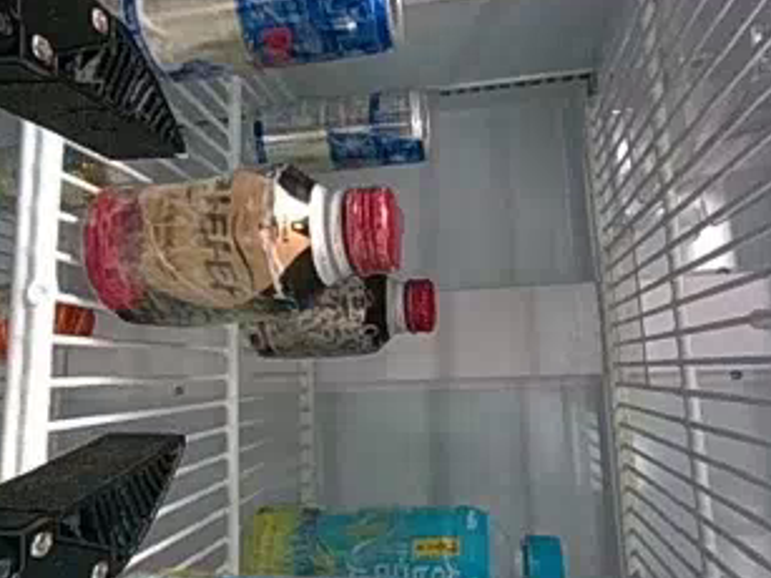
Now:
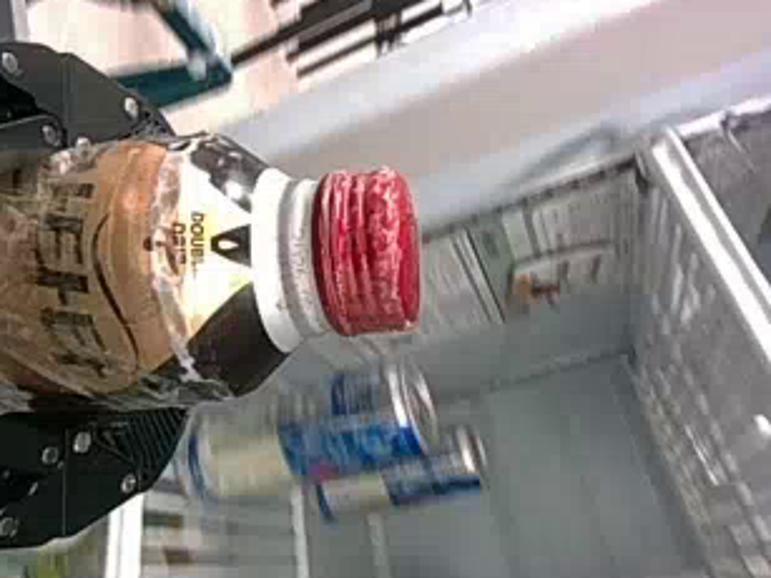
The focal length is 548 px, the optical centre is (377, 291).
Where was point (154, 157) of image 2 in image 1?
moved
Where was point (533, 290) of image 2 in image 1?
out of view
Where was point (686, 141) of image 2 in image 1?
out of view
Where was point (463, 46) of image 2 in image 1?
out of view
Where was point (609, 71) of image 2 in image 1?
out of view
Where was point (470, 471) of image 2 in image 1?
[416, 135]
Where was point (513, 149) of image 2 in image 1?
out of view
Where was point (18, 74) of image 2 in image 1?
moved
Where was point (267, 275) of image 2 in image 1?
moved
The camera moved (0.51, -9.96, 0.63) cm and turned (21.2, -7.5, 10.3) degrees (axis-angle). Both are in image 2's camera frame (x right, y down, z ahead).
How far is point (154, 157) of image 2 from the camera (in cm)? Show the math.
Same point in image 1: it moved, so can't triangulate
Depth by eye ~ 11.5 cm
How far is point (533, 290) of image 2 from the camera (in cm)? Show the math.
Same point in image 1: out of view, so can't triangulate
Depth by eye ~ 38.4 cm
